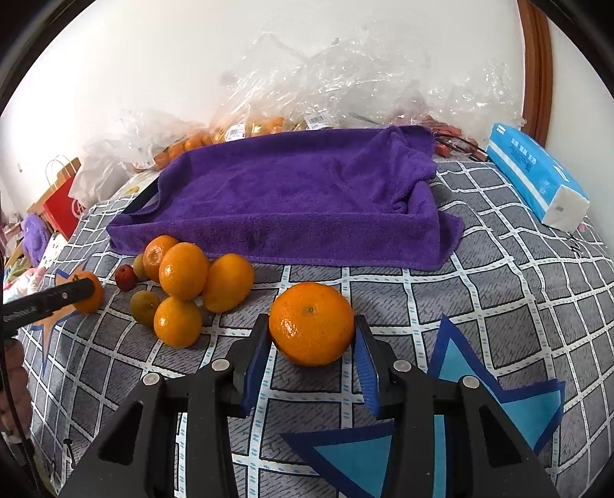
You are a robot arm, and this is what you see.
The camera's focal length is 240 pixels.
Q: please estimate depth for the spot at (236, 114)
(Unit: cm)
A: 38.2
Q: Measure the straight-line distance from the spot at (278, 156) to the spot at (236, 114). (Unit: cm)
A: 19.0
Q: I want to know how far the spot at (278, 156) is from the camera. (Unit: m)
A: 0.307
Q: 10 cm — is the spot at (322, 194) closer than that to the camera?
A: Nope.
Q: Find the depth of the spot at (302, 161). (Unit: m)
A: 0.285
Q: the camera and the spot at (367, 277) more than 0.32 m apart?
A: Nope.
